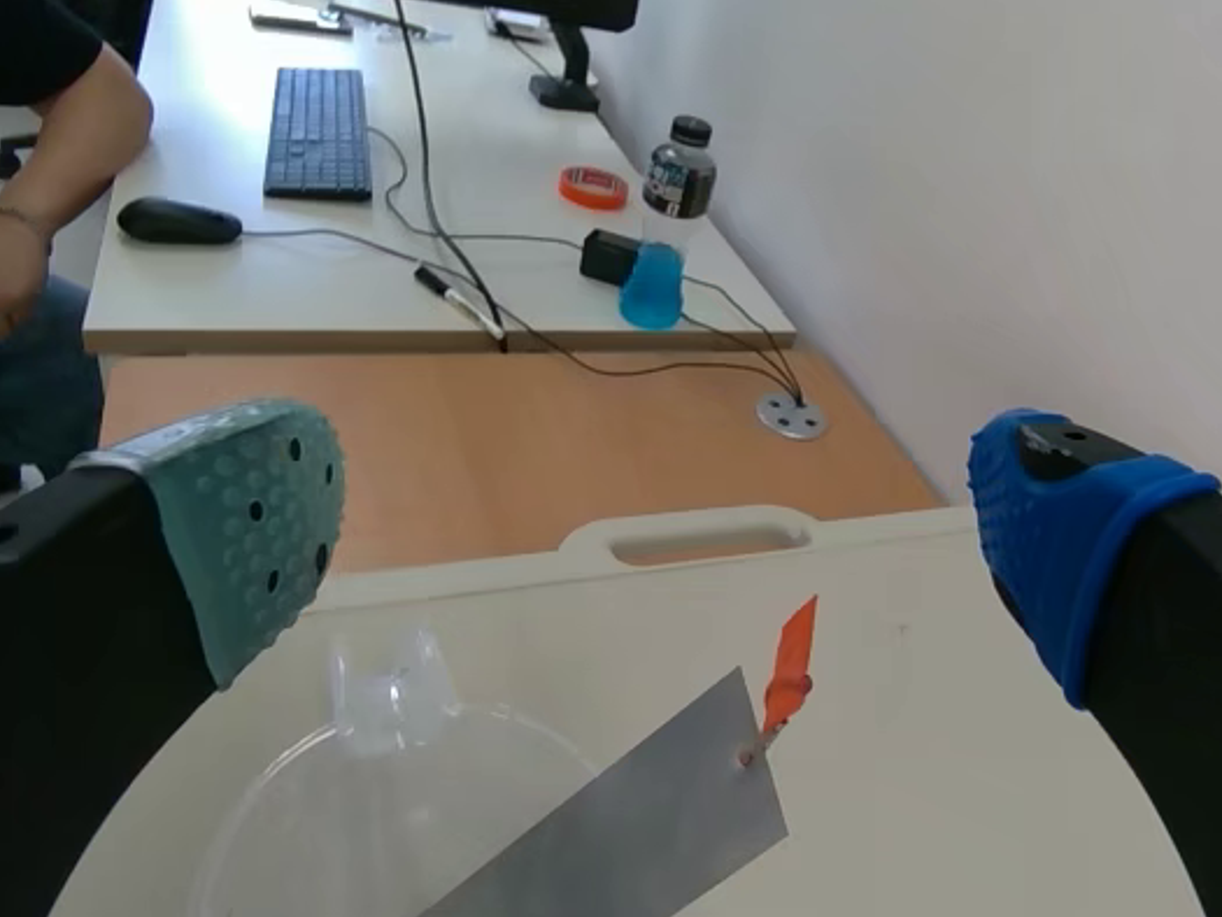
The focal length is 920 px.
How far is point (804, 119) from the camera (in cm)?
106.6
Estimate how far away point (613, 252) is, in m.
1.001
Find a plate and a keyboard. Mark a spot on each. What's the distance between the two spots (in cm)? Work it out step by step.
Plate: at (366, 843), depth ≈ 27.6 cm
Keyboard: at (320, 129), depth ≈ 112.7 cm
Difference across the image ≈ 64.0 cm
Depth difference = 112.7 - 27.6 = 85.1 cm
Distance = √(difference across the image² + depth difference²) = √(64.0² + 85.1²) = 106.5 cm
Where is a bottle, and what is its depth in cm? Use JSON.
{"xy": [662, 217], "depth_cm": 91.1}
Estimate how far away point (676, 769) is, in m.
0.206
